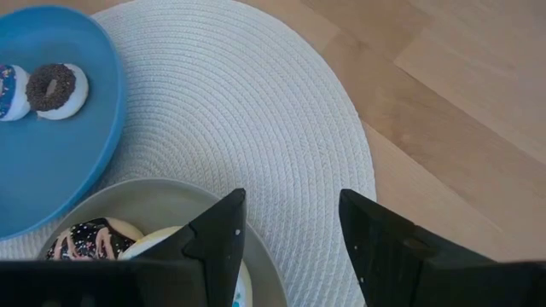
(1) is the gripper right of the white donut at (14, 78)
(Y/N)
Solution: Y
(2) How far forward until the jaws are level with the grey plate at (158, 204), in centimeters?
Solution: About 8.0 centimeters.
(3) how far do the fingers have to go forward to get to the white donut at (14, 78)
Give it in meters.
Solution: That'd be 0.143 meters.
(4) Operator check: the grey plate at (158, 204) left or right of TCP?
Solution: Left, that's it.
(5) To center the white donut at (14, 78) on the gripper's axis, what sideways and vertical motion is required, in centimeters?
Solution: Move 23.1 centimeters to the left and 3.5 centimeters up.
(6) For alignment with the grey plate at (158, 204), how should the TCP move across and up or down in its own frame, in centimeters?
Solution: To center the grey plate at (158, 204) on the tool axis, the gripper moves 9.6 centimeters to the left and 4.9 centimeters down.
